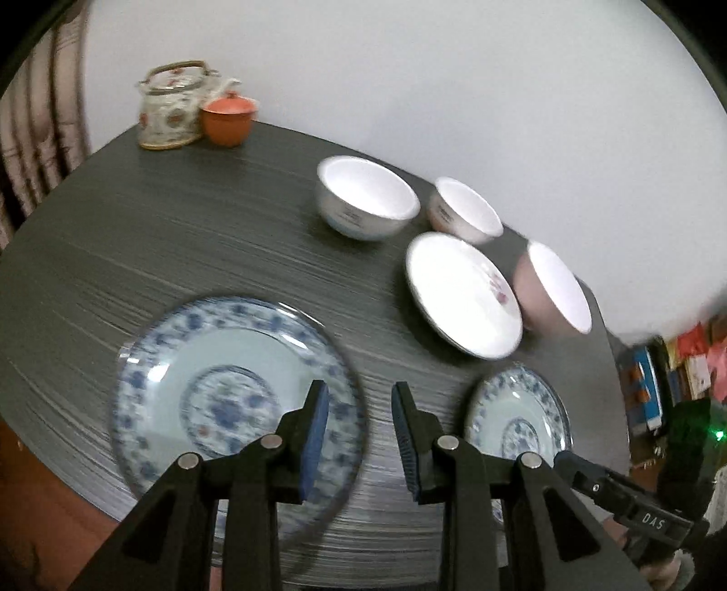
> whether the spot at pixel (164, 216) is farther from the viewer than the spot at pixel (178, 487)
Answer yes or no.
yes
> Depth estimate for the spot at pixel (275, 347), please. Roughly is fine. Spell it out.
twenty-three centimetres
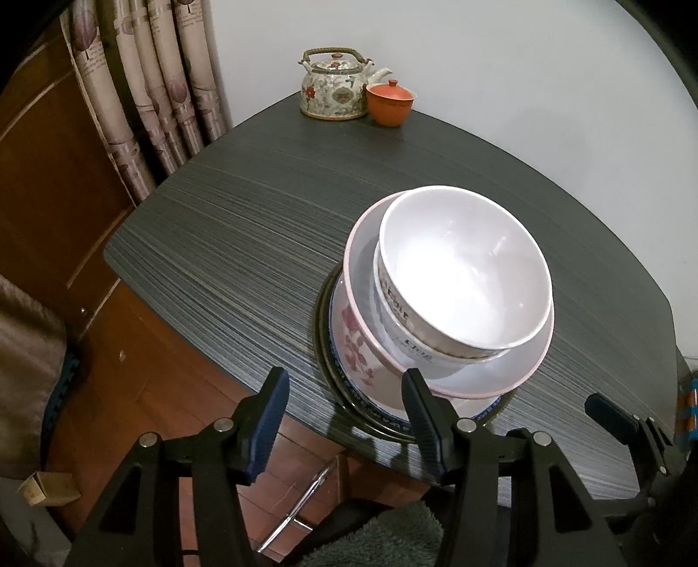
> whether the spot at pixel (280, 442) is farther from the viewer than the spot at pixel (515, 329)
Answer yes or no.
yes
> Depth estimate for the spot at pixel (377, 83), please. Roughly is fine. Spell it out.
thirty-five centimetres
